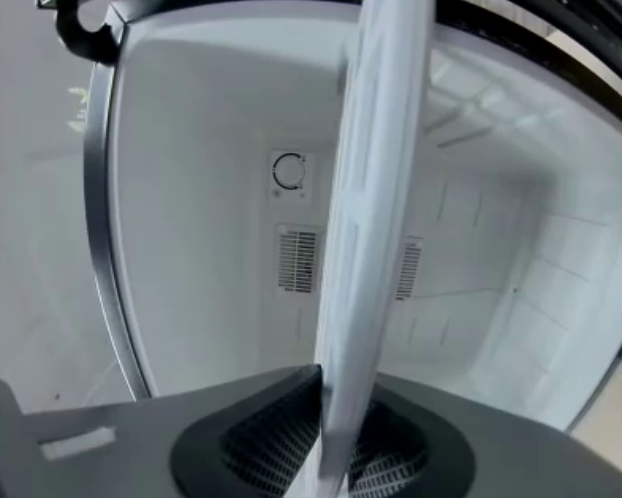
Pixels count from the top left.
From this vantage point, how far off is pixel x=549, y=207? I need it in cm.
About 23.7 cm
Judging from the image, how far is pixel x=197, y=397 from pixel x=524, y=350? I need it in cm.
About 40.4 cm
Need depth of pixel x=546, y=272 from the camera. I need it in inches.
About 9.3 in
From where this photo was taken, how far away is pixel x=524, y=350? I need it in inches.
About 9.9 in
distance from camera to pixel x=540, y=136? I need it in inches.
About 5.3 in
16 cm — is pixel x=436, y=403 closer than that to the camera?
Yes
